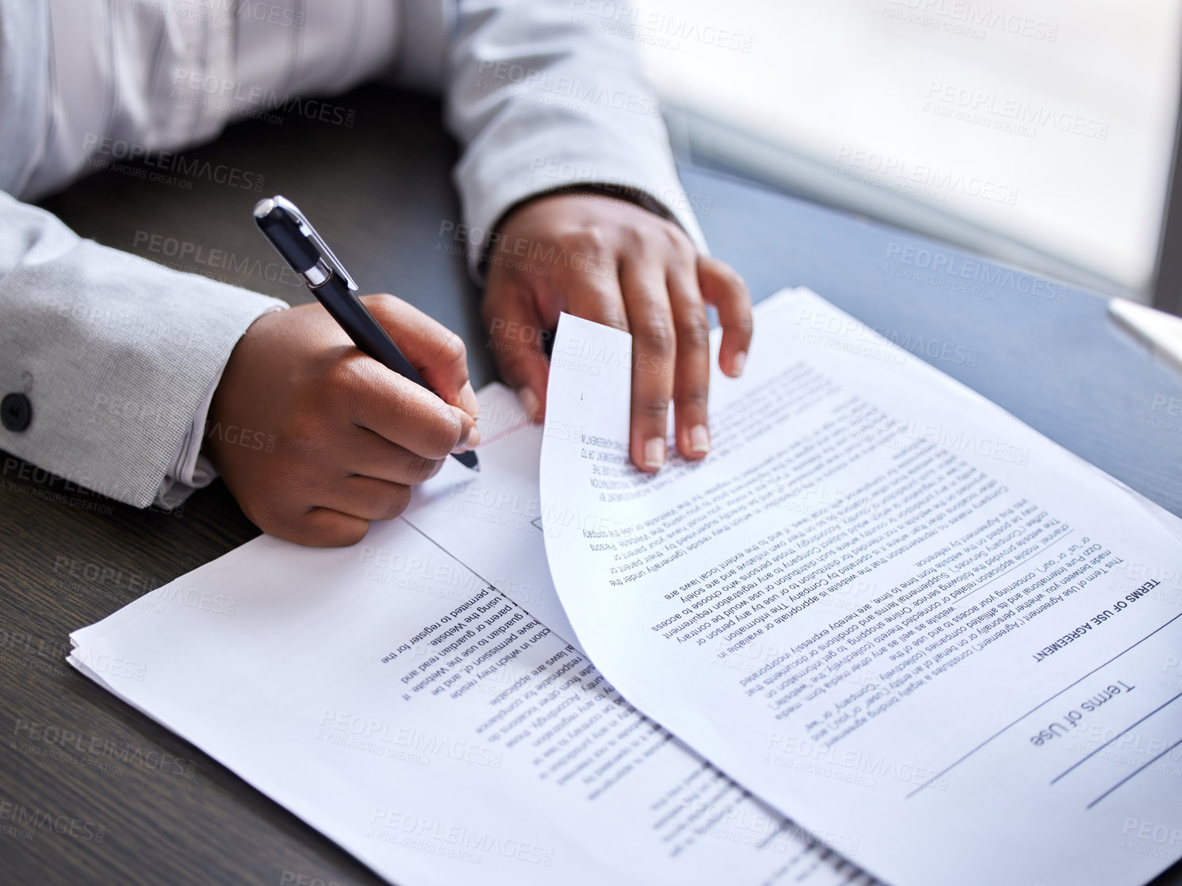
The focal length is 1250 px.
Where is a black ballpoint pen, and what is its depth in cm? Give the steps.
Position in the image: (335, 287)
Edges: (263, 199), (475, 470)
Span in pixels = √((475 - 263)² + (470 - 199)²) = 344 px
Real span ≈ 12.2 cm
Depth = focal length × real span / span in pixels = 1250 × 12.2 / 344 = 44.3 cm
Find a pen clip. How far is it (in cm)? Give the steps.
Position in the image: (315, 241)
Edges: (279, 196), (352, 290)
Span in pixels = √((352 - 279)² + (290 - 196)²) = 119 px
Real span ≈ 4.1 cm
Depth = focal length × real span / span in pixels = 1250 × 4.1 / 119 = 43.1 cm
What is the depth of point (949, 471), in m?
0.502
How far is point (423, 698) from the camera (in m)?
0.413
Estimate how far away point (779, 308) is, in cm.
59.2
